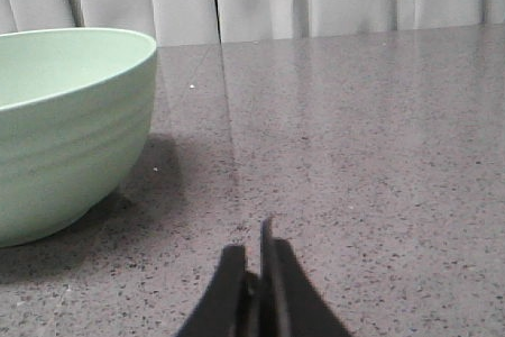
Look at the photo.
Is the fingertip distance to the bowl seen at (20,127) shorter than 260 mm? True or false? True.
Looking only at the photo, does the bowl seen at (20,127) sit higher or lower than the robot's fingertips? Higher.
